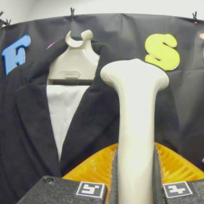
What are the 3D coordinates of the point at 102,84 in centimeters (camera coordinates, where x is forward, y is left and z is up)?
(27.7, 0.0, 3.6)

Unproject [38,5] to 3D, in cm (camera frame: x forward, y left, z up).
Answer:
(153.9, 96.2, 138.8)

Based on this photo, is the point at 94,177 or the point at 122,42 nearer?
the point at 94,177

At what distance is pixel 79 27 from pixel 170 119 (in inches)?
34.02

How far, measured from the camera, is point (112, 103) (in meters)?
0.266

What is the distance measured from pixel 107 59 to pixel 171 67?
55.1 cm

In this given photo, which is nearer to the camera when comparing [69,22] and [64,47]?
[64,47]

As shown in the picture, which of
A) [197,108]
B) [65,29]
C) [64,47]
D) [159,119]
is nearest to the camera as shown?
[159,119]

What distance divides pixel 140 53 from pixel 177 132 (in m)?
0.619

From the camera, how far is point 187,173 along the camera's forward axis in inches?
3.13

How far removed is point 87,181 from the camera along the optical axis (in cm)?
8.6

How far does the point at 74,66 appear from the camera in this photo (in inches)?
12.58

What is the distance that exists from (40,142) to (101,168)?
0.675 feet

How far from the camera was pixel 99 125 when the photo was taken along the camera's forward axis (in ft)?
0.840

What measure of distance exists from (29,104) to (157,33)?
2.604 feet

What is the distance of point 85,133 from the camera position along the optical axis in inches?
9.86

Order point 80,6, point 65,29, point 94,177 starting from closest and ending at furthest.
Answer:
point 94,177 → point 65,29 → point 80,6

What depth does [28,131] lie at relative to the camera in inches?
10.82

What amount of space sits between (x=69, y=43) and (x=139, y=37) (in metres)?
0.576

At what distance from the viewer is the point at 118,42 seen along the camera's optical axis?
78.5cm

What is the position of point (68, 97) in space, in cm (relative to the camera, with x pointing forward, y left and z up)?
(28.9, 6.4, 0.9)

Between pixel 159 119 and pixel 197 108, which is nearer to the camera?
pixel 159 119

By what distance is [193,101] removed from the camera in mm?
669
